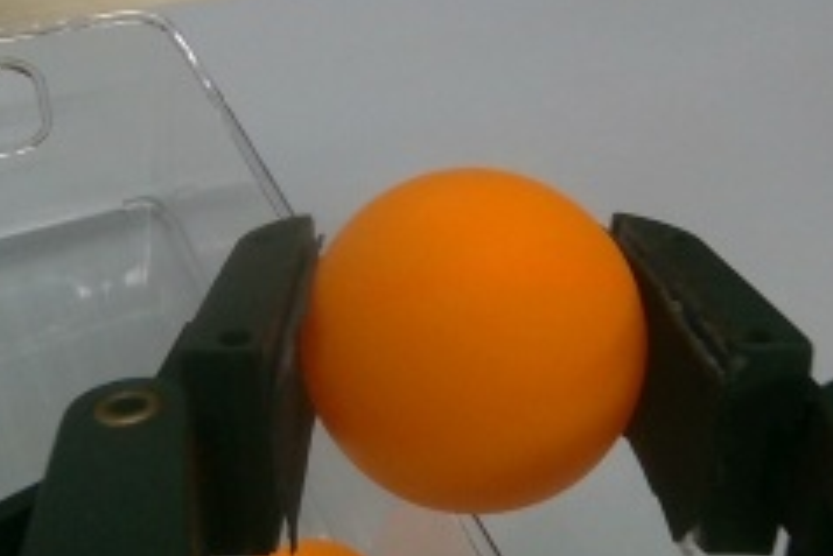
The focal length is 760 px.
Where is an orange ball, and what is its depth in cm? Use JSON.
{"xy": [474, 330], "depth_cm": 7.2}
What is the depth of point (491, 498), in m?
0.080
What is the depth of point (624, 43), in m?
0.401
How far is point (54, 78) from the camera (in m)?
0.214
